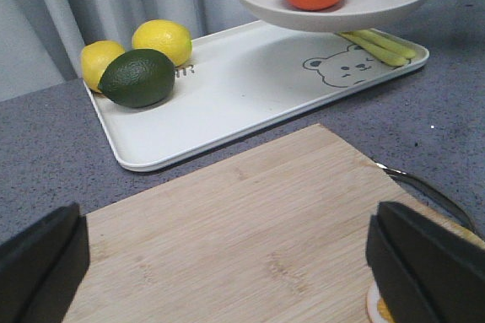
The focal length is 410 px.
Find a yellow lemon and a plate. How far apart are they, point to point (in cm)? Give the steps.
Yellow lemon: at (167, 36), depth ~ 52.4 cm
Plate: at (376, 1), depth ~ 42.8 cm
Difference in the image plane ~ 22.9 cm
Depth difference = 52.4 - 42.8 = 9.6 cm
Total distance = sqrt(difference in the image plane**2 + depth difference**2) = sqrt(22.9**2 + 9.6**2) = 24.8 cm
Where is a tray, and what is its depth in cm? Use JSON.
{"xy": [255, 74], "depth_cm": 51.7}
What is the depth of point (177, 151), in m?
0.401
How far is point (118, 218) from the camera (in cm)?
31.6
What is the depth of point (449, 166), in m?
0.338
